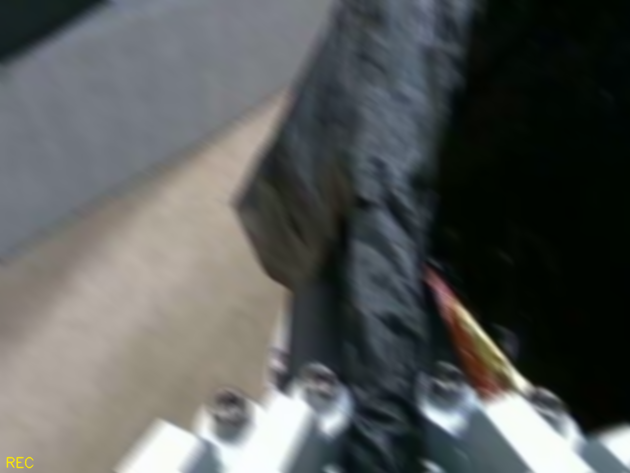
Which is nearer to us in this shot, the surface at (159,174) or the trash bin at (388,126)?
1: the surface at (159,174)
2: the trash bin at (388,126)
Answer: 2
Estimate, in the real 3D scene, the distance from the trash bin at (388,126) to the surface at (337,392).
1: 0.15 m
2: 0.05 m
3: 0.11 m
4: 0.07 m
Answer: 2
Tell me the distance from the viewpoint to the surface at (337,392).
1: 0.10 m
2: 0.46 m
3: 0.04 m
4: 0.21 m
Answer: 1
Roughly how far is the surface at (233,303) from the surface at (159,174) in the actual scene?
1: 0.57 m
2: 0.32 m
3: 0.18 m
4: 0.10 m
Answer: 3
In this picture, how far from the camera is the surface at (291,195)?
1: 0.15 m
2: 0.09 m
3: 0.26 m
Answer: 1
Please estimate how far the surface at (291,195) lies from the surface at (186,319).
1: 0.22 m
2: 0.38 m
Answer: 2
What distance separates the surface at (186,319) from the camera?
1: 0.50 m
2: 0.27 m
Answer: 1
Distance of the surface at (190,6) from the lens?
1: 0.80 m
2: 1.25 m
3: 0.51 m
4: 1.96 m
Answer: 3
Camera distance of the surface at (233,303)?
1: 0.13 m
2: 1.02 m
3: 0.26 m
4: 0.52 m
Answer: 4
